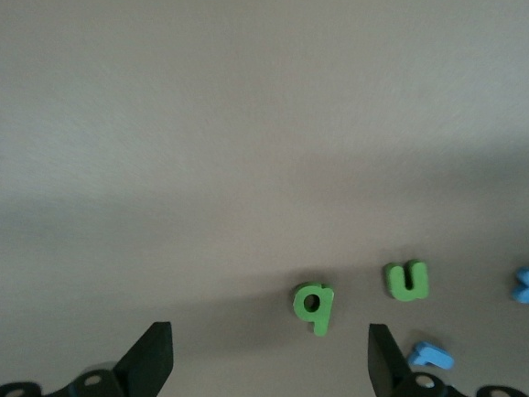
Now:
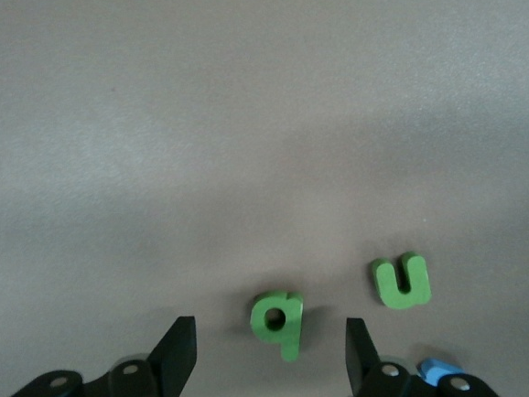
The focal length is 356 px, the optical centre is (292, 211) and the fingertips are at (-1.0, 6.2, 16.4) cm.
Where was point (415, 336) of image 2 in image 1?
[414, 323]
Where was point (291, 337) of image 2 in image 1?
[323, 317]
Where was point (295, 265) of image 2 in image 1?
[320, 263]
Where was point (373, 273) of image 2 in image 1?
[387, 273]
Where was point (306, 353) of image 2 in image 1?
[331, 331]
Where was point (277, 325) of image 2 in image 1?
[313, 307]
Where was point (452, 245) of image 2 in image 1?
[446, 256]
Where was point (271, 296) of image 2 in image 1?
[310, 285]
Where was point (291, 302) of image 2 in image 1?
[325, 290]
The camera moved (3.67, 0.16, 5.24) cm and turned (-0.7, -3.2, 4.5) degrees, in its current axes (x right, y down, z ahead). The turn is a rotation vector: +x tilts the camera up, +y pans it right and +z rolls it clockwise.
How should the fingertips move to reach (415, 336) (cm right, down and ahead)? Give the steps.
Match in image 1: (414, 323)
Lens distortion: small
Without the rotation = (414, 323) rotated by (0.7, 3.2, -4.5) degrees = (445, 310)
Disparity in x = 445 - 415 = 30 px
Pixels from centre = 445 - 292 = 153 px
Depth = (focal length * move right - pixels from centre * move ahead) / disparity = (356 * 3.67 - 153 * 5.24) / 30 = (1306.52 - 801.72) / 30 = 504.8 / 30 = 16.8 cm
Right of the camera = (x - centre x) * depth / focal length = (415 - 292) * 16.8 / 356 = 5.8 cm
Down from the camera = (y - centre y) * depth / focal length = (336 - 211) * 16.8 / 356 = 5.9 cm
From the fingertips = (right, down, depth) - fingertips = (5.8, 5.9, 16.8) - (-1.0, 6.2, 16.4) = (6.8, -0.3, 0.4) cm
Between the fingers? no
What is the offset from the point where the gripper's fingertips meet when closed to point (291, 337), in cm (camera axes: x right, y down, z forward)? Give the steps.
Match in image 1: (323, 317)
Lens distortion: small
Without the rotation = (323, 317) rotated by (0.7, 3.2, -4.5) degrees = (351, 309)
Disparity in x = 351 - 291 = 60 px
Pixels from centre = 351 - 292 = 59 px
Depth = (focal length * move right - pixels from centre * move ahead) / disparity = (356 * 3.67 - 59 * 5.24) / 60 = (1306.52 - 309.16) / 60 = 997.36 / 60 = 16.6 cm
Right of the camera = (x - centre x) * depth / focal length = (291 - 292) * 16.6 / 356 = 0.0 cm
Down from the camera = (y - centre y) * depth / focal length = (337 - 211) * 16.6 / 356 = 5.9 cm
From the fingertips = (right, down, depth) - fingertips = (0.0, 5.9, 16.6) - (-1.0, 6.2, 16.4) = (1.0, -0.3, 0.2) cm
Between the fingers? yes
